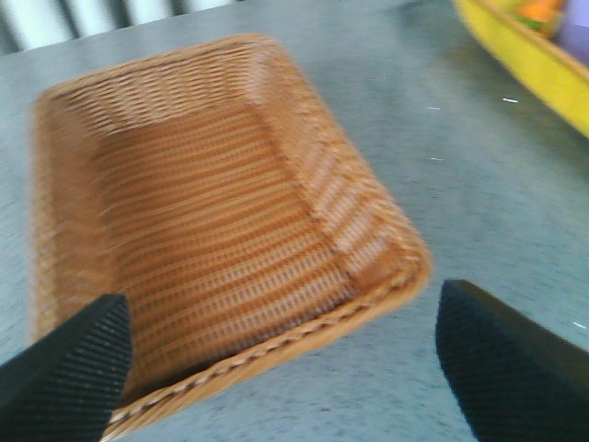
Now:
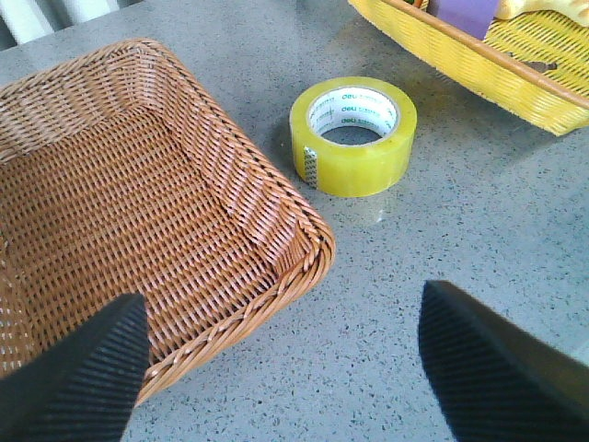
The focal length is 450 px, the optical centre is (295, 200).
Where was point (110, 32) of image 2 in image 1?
[221, 26]
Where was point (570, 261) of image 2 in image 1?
out of view
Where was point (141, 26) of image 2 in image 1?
[250, 23]
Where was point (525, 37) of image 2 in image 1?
out of view
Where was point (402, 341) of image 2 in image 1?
hidden
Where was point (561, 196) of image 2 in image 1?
out of view
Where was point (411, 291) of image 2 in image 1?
hidden
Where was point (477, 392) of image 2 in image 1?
on the gripper
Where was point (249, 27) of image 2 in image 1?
[355, 36]
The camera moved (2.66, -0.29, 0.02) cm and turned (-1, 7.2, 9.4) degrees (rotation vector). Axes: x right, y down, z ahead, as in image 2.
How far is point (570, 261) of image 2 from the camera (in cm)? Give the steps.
In image 1: out of view, so can't triangulate
Depth ~ 33.9 cm
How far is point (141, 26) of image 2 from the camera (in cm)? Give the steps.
In image 1: (250, 23)
Lens distortion: small
With the camera's turn undone = (250, 23) rotated by (1, -7.2, -9.4) degrees = (161, 24)
Parallax in x = 161 - 141 = 20 px
Pixels from centre = 161 - 295 = -134 px
Depth = (focal length * move right - pixels from centre * move ahead) / parallax = (450 * 2.66 - (-134) * 0.02) / 20 = (1197 - (-2.68)) / 20 = 1199.68 / 20 = 60.0 cm
